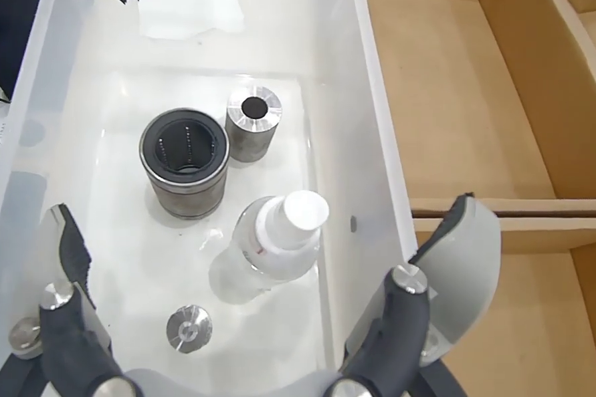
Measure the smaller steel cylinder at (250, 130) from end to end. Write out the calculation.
True span: about 6.0 cm
Edges: (245, 162), (258, 85)
Span in pixels = sqrt((258 - 245)^2 + (162 - 85)^2) = 78 px
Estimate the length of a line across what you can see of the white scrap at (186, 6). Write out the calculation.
True span: about 7.1 cm
Edges: (138, 6), (239, 6)
Span in pixels = 239 - 138 = 101 px
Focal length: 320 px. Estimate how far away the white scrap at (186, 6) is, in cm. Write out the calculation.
Distance from the camera = focal length * true span / span in pixels = 320 * 7.1 / 101 = 22.5 cm
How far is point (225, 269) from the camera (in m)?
0.23
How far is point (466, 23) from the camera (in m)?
0.34
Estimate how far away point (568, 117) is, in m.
0.27
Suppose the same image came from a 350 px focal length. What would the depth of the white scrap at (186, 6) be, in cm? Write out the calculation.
Distance from the camera = focal length * true span / span in pixels = 350 * 7.1 / 101 = 24.6 cm
